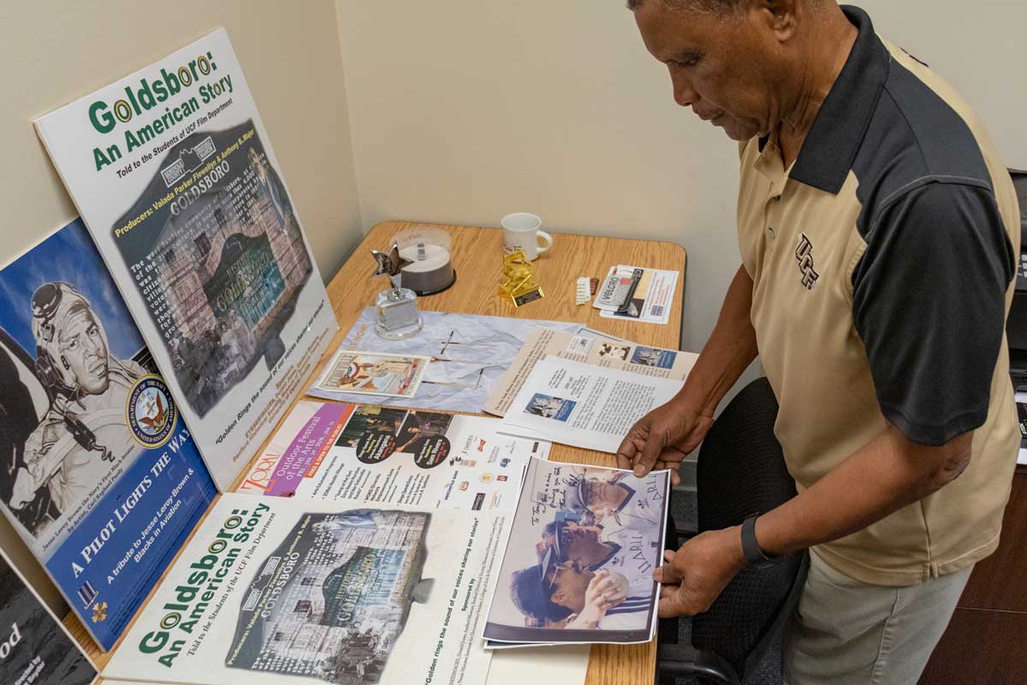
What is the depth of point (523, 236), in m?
1.820
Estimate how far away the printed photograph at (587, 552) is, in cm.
103.2
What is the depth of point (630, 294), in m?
1.678
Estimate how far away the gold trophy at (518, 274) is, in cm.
168.5
